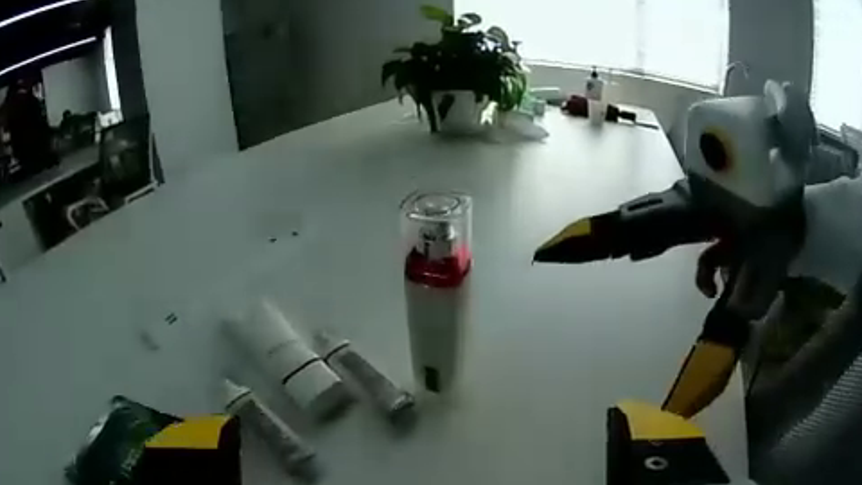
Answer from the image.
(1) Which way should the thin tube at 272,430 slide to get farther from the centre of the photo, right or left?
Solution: left
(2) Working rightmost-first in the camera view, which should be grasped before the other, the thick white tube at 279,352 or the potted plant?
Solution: the potted plant
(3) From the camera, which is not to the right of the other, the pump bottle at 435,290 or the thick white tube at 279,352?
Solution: the thick white tube
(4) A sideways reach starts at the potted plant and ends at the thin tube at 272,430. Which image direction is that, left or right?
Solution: left
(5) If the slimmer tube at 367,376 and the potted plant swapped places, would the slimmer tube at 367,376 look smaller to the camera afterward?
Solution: yes
